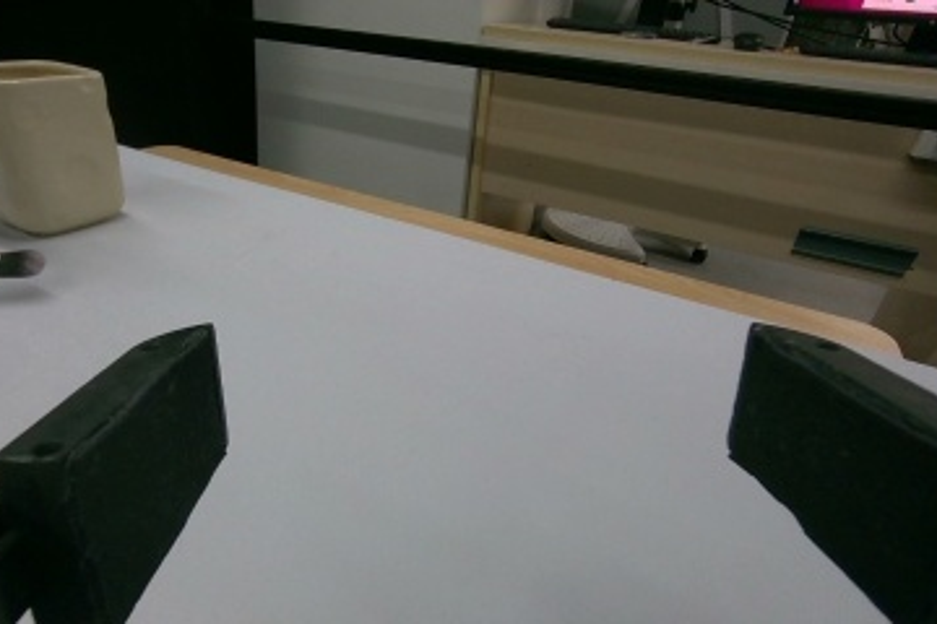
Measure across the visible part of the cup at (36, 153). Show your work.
Physical size ~ 13.4 cm
Opposite edges: (17, 60), (54, 233)
Size in pixels = sqrt((54 - 17)**2 + (233 - 60)**2) = 177 px
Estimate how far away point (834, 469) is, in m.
0.075
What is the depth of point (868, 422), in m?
0.070
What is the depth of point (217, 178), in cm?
56.2
